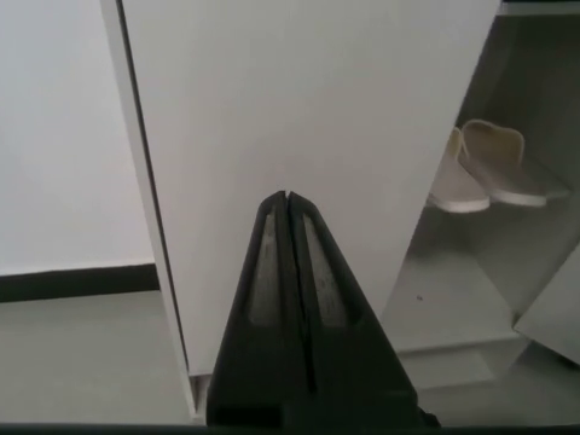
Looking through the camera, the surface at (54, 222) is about 683mm away.
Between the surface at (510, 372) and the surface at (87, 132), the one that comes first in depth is the surface at (87, 132).
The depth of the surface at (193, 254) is 420mm.
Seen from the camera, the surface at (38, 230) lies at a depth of 684mm.
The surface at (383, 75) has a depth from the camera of 333mm.
